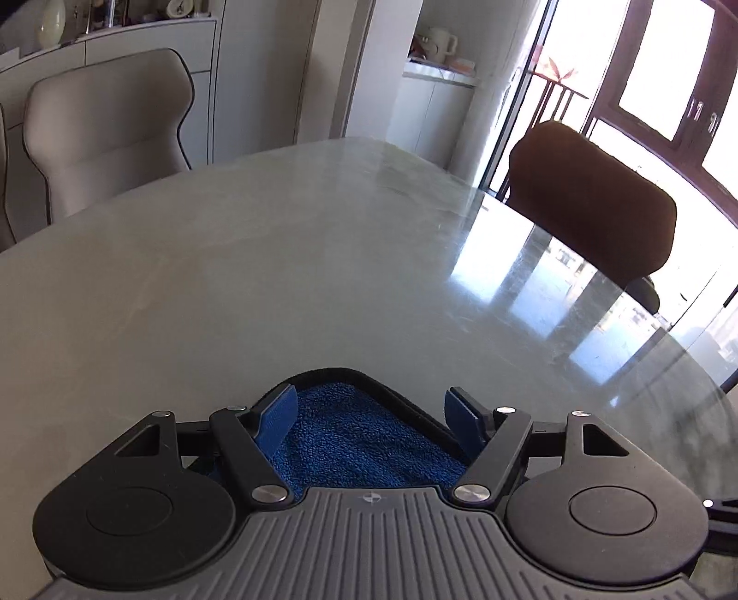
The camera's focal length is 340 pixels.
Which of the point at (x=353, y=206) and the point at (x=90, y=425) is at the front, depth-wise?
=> The point at (x=90, y=425)
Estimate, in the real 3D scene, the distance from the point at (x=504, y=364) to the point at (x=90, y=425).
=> 25.8 centimeters
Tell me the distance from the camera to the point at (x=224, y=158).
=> 106.3 centimeters
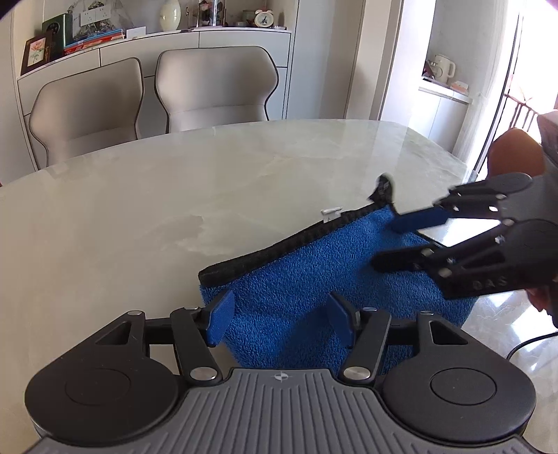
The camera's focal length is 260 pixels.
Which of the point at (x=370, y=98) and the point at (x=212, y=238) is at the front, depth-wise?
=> The point at (x=212, y=238)
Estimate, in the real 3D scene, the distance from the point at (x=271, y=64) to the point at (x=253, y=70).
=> 7.4 centimeters
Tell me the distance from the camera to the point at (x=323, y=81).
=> 114.3 centimeters
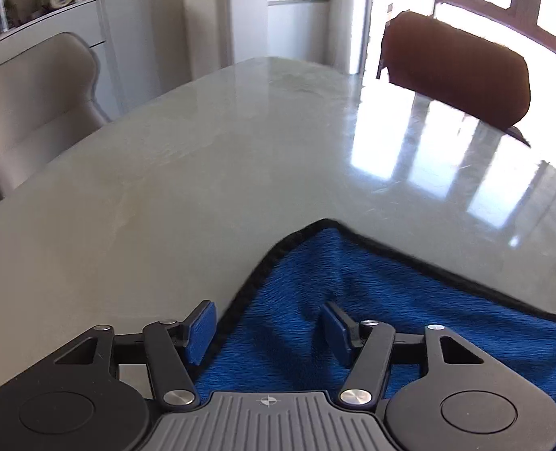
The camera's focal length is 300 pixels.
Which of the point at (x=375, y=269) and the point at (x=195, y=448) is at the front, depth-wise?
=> The point at (x=195, y=448)
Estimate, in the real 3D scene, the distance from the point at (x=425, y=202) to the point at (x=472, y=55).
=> 65.6 centimeters
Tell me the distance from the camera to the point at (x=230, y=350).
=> 14.5 centimeters
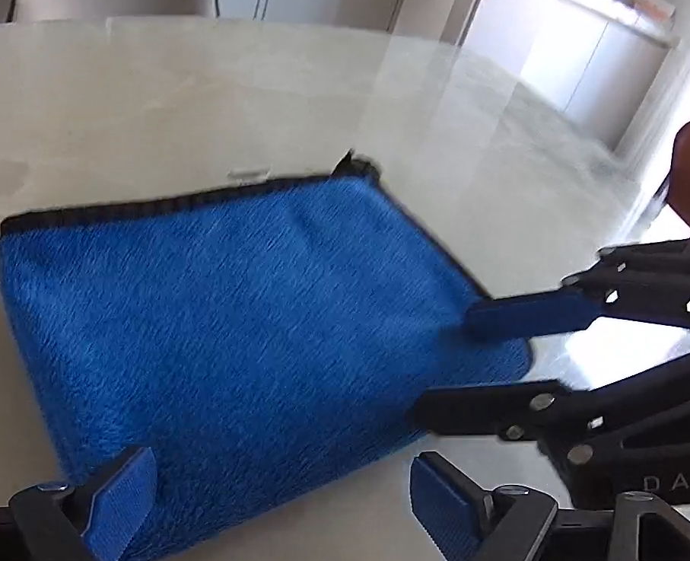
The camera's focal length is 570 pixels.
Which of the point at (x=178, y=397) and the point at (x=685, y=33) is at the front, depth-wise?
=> The point at (x=178, y=397)
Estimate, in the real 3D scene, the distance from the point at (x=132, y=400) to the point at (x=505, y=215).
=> 27.0 centimeters
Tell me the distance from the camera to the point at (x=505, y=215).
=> 35.5 centimeters
